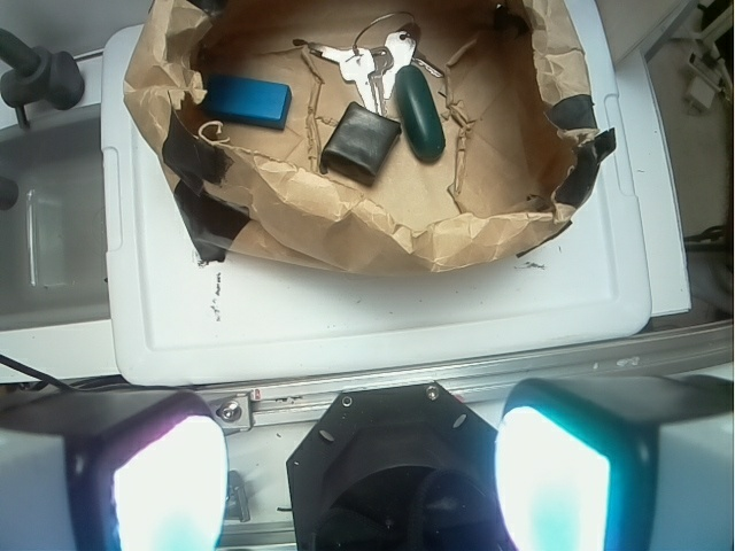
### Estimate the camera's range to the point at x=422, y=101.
Approximately 271 mm.

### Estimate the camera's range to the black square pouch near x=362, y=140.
Approximately 272 mm.

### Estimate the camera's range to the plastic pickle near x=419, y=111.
Approximately 271 mm.

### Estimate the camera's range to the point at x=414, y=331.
Approximately 282 mm.

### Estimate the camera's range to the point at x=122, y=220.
Approximately 289 mm.

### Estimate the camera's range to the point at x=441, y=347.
Approximately 281 mm.

